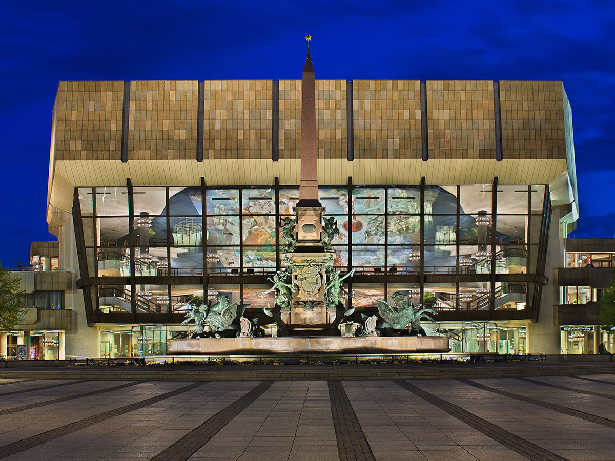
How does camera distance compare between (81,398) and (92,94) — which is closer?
(81,398)

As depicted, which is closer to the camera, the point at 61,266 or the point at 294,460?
the point at 294,460

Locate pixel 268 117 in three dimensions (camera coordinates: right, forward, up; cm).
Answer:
(-289, 5131, 837)

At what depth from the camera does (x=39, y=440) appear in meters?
11.7

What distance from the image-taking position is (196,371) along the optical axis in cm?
2564

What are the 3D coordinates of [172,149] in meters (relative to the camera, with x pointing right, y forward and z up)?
(-9.99, 51.47, 6.01)

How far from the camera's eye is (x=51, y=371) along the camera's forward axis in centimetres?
2769

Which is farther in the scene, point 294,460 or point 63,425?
point 63,425

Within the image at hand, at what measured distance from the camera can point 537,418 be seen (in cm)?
1390

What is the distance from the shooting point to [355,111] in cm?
5147

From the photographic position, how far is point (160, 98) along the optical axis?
5209 centimetres

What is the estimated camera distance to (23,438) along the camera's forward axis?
12.0 meters

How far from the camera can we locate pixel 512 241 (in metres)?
54.0

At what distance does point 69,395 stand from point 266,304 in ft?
115

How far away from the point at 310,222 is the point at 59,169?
76.2 ft

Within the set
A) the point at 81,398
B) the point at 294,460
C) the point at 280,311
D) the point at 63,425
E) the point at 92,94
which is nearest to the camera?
the point at 294,460

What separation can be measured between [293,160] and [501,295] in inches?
760

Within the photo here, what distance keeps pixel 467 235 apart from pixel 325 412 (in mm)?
40458

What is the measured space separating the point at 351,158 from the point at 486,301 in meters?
15.4

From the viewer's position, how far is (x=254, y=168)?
52.4 meters

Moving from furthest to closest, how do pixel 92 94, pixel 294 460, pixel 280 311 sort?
1. pixel 92 94
2. pixel 280 311
3. pixel 294 460

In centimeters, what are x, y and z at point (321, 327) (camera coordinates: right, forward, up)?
(73, 3722, -517)

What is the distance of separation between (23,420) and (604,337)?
5099cm
